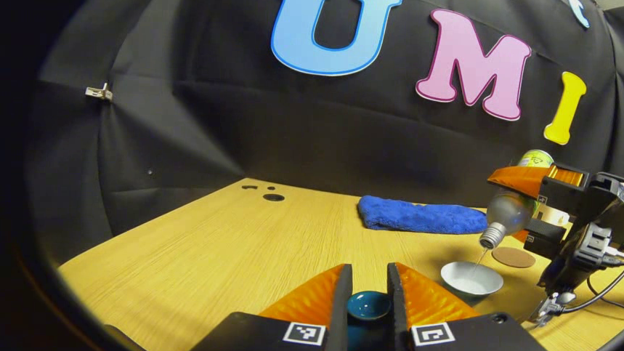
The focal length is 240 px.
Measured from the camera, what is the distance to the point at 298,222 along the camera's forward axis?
1.487 ft

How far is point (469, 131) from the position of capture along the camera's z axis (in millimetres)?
523

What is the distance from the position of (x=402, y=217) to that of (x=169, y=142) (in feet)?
2.10

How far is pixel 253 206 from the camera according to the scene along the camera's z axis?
510 millimetres

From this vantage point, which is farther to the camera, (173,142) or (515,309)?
(173,142)

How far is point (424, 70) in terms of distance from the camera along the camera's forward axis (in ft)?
1.60

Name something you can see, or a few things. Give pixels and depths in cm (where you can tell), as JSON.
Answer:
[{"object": "round brown cork coaster", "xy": [513, 256], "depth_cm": 28.9}, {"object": "folded blue towel", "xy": [421, 216], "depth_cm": 47.2}, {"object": "white-lined open teacup", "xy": [472, 278], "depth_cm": 20.0}, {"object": "clear plastic water bottle", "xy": [505, 214]}, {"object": "pale wooden table", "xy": [211, 250], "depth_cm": 29.7}]

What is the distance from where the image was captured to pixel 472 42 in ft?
1.40

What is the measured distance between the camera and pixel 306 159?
644 mm

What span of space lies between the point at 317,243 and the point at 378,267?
11.2cm

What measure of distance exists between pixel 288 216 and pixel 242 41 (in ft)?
1.67

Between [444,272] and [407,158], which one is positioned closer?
[444,272]

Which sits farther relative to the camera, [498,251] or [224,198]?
[224,198]

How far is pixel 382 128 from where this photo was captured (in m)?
0.57

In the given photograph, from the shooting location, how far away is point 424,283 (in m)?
0.10

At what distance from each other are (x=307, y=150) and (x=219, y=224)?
13.21 inches

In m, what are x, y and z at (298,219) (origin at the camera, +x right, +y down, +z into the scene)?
(-0.029, 0.101, 0.473)

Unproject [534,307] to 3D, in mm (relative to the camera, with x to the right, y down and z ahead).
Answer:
(262, 209, 144)
